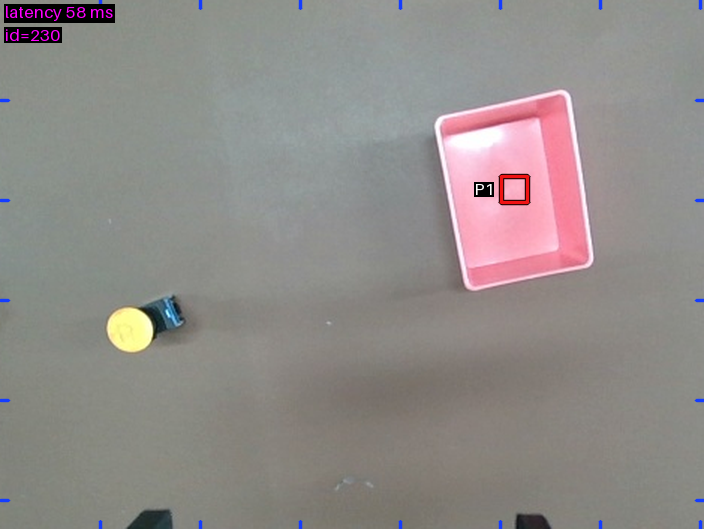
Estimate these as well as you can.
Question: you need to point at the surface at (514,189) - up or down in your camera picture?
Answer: up

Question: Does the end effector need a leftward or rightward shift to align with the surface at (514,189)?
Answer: right

